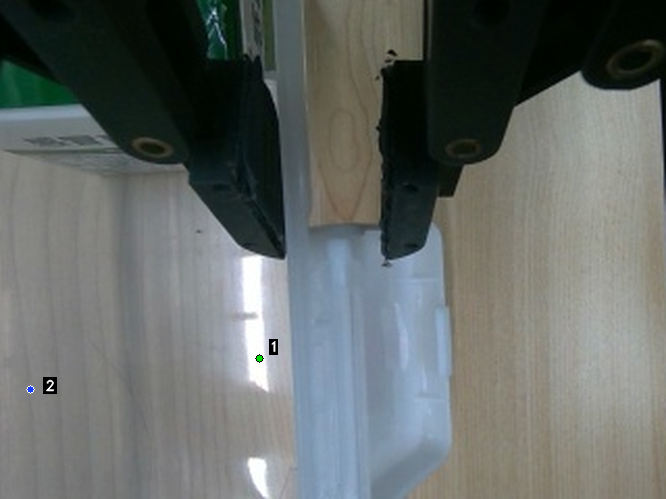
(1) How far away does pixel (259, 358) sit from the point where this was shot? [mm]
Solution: 183 millimeters.
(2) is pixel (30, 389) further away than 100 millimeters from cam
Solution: Yes.
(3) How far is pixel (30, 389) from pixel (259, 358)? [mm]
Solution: 91 millimeters.
